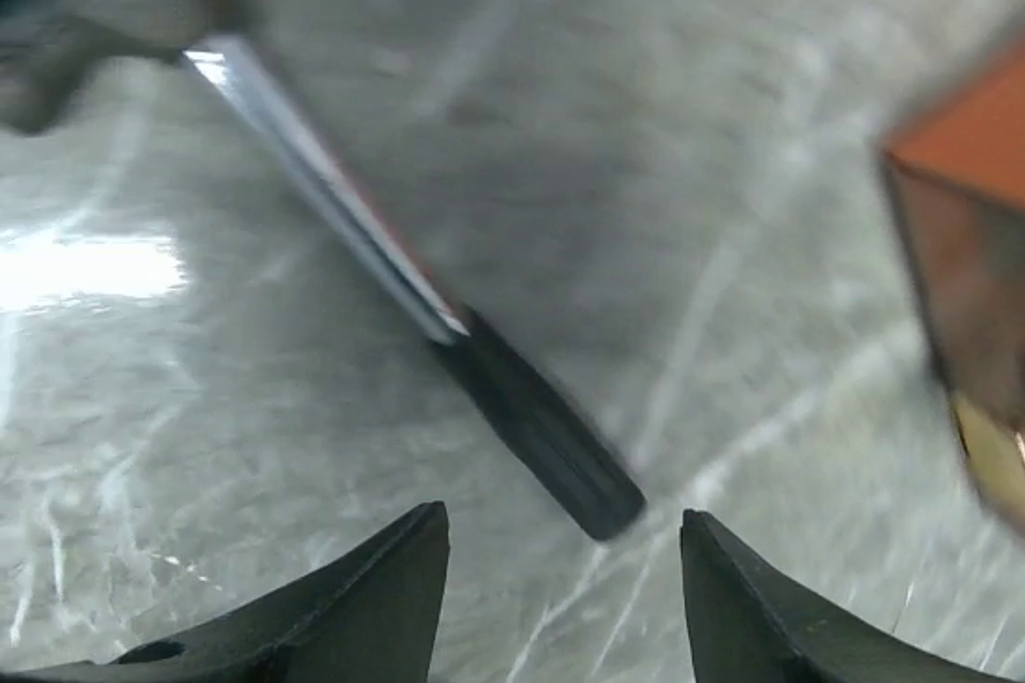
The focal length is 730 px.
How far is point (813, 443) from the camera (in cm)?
22.8
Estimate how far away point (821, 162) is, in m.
0.173
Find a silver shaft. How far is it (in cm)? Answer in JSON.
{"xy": [226, 60], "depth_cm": 11.2}
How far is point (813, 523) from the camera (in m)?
0.250
